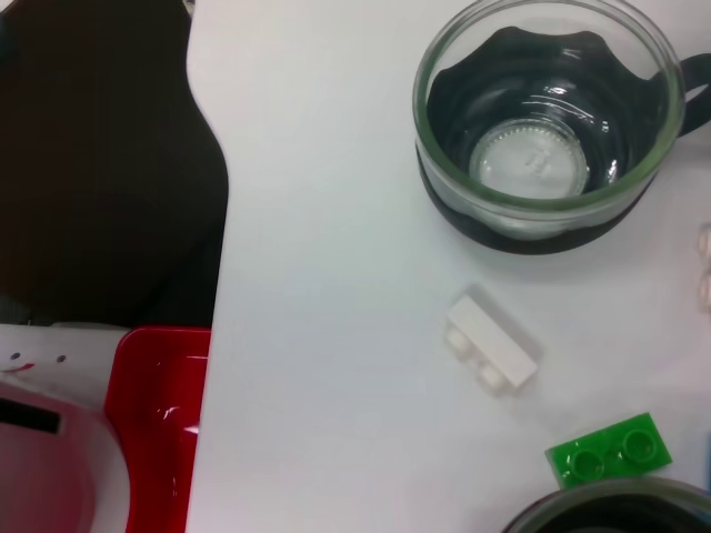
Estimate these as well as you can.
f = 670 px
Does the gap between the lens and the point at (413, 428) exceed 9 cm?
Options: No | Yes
Yes
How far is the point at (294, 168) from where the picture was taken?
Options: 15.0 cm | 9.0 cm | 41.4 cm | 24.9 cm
24.9 cm
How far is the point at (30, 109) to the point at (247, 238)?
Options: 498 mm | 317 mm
498 mm
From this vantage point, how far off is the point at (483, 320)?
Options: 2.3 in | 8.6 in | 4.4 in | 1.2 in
8.6 in
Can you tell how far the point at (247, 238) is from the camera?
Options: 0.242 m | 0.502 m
0.242 m
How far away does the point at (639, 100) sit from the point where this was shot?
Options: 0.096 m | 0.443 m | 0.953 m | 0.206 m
0.206 m
